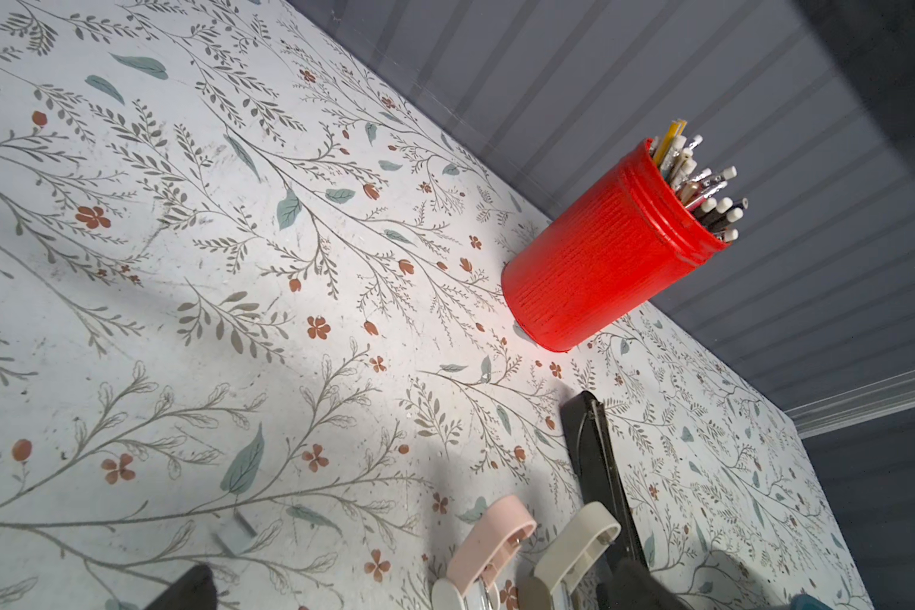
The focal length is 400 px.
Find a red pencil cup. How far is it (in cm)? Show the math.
Position in the image: (628, 241)
Endpoints: (567, 209), (637, 304)
Span in pixels = sqrt((637 - 567)^2 + (304 - 209)^2) = 118 px
Physical span ≈ 9.5 cm
Distance from the camera = focal length * physical span / span in pixels = 400 * 9.5 / 118 = 32.2 cm
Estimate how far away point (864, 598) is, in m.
0.54
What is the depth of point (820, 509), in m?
0.60
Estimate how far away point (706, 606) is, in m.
0.35
